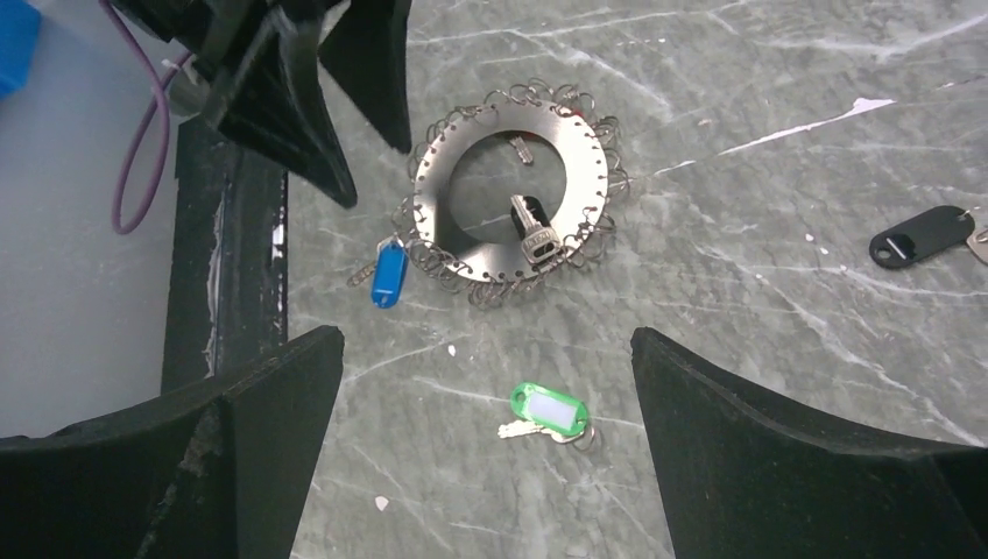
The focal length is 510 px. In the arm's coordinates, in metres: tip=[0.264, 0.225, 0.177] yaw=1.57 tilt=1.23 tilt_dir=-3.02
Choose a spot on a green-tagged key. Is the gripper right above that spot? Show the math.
Green-tagged key: pixel (543, 407)
Going straight down, the gripper lands at: (584, 399)
Offset right in the image ≈ -0.024 m
Offset up in the image ≈ -0.004 m
Image right, in the arm's axes = (cos(yaw), sin(yaw)) = (cos(1.57), sin(1.57)) = (0.001, 1.000)
Image up, in the arm's axes = (-sin(yaw), cos(yaw)) = (-1.000, 0.001)
Move = offset right × image right + offset up × image up = -0.024 × (0.001, 1.000) + (-0.004) × (-1.000, 0.001) = (0.004, -0.024) m
Goal = tip + move = (0.264, 0.225) + (0.004, -0.024) = (0.268, 0.201) m
Length of the move = √(0.004² + (-0.024)²) = 0.024 m
Lined up (within 0.02 m)? 0.024 ≥ 0.02, so no
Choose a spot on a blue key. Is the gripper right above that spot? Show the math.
Blue key: pixel (393, 259)
Going straight down, the gripper lands at: (584, 399)
Offset right in the image ≈ -0.133 m
Offset up in the image ≈ 0.104 m
Image right, in the arm's axes = (cos(yaw), sin(yaw)) = (cos(1.57), sin(1.57)) = (0.001, 1.000)
Image up, in the arm's axes = (-sin(yaw), cos(yaw)) = (-1.000, 0.001)
Move = offset right × image right + offset up × image up = -0.133 × (0.001, 1.000) + 0.104 × (-1.000, 0.001) = (-0.104, -0.133) m
Goal = tip + move = (0.264, 0.225) + (-0.104, -0.133) = (0.160, 0.092) m
Length of the move = √((-0.104)² + (-0.133)²) = 0.169 m
Lined up (within 0.02 m)? 0.169 ≥ 0.02, so no
